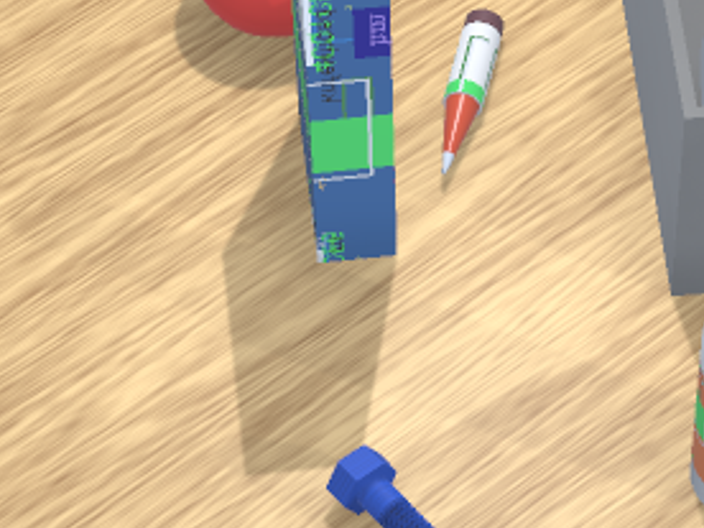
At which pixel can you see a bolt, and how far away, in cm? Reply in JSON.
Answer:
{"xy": [378, 496], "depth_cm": 134.8}

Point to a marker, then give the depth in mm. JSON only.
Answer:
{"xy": [470, 77], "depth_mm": 1496}

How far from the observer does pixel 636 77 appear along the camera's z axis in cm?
151.3

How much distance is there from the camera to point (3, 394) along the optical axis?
4.632 feet

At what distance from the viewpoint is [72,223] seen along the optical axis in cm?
147.2

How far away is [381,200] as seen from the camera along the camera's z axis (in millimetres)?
1422
